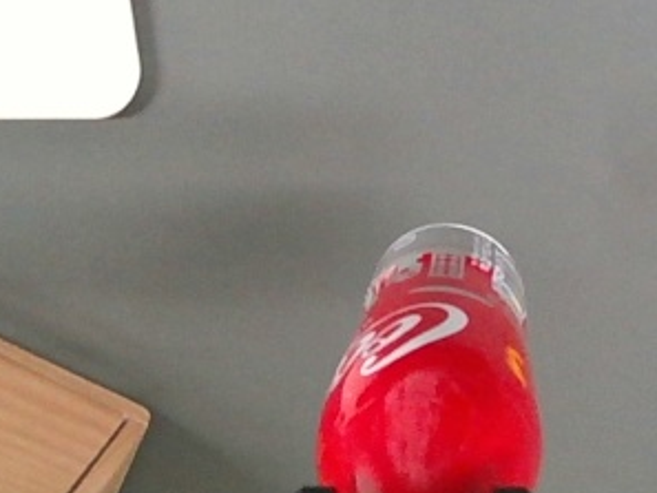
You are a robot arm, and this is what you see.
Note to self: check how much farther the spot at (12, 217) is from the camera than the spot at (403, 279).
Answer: 40.3 cm.
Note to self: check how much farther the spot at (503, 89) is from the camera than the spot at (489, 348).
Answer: 34.1 cm.
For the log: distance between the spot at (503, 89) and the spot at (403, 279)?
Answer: 33.5 cm.
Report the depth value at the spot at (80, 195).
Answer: 61.2 cm.
